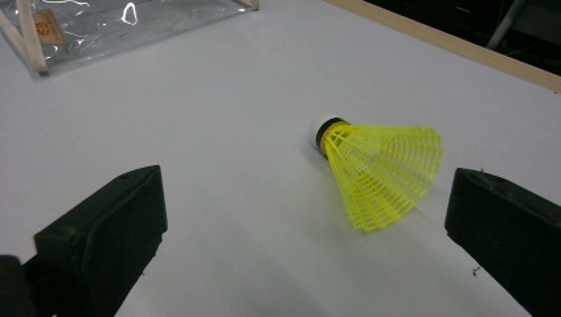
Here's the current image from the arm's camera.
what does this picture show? a yellow shuttlecock lies on a white surface between two dark gripper fingers, with a clear plastic item and wooden strips near the top edge.
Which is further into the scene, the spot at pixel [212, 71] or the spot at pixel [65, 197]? The spot at pixel [212, 71].
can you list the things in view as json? ["yellow shuttlecock", "white surface", "two dark gripper fingers", "clear plastic sheet or bag", "wooden strips"]
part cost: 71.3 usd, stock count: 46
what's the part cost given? the part cost is 71.3 usd.
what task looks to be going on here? the gripper seems to be getting ready to pick up the shuttlecock.
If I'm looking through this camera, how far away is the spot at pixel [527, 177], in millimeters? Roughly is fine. 199mm.
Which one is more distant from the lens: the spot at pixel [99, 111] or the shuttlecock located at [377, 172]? The spot at pixel [99, 111].
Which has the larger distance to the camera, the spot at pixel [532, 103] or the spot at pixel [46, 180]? The spot at pixel [532, 103].
